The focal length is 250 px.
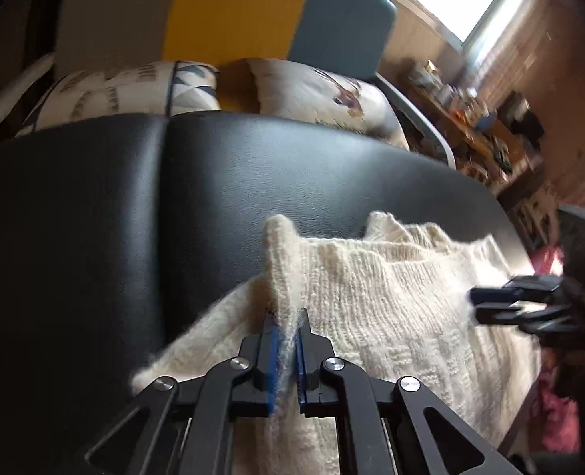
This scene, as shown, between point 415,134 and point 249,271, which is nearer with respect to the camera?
point 249,271

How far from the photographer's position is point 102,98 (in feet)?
1.10

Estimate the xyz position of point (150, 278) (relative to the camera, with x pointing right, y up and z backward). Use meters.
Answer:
(-0.093, -0.026, -0.139)

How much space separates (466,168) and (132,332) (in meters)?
1.44

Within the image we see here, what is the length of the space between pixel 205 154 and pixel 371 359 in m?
0.21

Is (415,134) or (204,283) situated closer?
(204,283)

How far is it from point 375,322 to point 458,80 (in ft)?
5.64

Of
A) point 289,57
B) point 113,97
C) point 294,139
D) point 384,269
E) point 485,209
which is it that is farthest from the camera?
point 289,57

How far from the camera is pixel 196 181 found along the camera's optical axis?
0.19 meters

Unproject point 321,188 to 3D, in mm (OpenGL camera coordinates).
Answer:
(29, 48, -237)

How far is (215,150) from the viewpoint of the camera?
0.693ft

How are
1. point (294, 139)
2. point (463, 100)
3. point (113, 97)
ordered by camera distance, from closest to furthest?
point (294, 139), point (113, 97), point (463, 100)

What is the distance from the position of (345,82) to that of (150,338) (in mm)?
788

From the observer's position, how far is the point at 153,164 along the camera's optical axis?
185mm

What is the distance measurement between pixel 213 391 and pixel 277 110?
1.976 feet

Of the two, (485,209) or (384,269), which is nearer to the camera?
(384,269)

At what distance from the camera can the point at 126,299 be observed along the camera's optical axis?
0.409 ft

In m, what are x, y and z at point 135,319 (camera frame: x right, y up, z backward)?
(-0.096, -0.049, -0.122)

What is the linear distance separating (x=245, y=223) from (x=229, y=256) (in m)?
0.03

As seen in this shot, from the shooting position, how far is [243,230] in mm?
180

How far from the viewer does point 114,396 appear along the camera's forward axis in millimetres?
92

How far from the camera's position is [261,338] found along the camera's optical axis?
0.308 feet

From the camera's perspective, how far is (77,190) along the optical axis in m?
0.14
